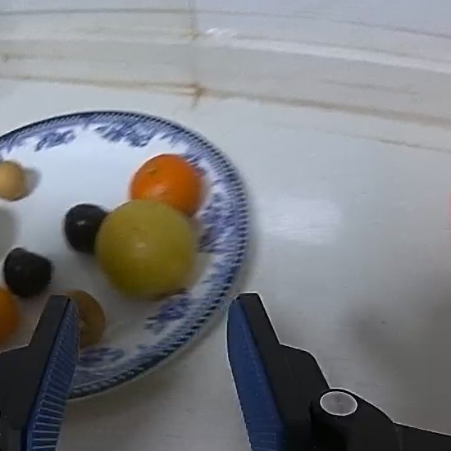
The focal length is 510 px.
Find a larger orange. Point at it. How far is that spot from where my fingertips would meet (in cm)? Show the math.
Where the fingertips would meet: at (156, 311), depth: about 12.9 cm
Larger orange: at (166, 179), depth: about 27.8 cm
Ahead = object depth - fingertip depth = 27.8 - 12.9 = 14.9 cm
Right of the fingertips: about 0.6 cm
Down from the fingertips: about -3.2 cm
Straight-line distance = sqrt(ahead^2 + right^2 + down^2) = sqrt(14.9^2 + 0.6^2 + (-3.2)^2) = 15.3 cm
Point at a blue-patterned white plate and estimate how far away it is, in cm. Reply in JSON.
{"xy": [84, 157], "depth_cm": 34.9}
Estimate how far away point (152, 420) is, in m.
0.210
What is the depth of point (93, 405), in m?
0.219
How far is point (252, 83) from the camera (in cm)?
37.0
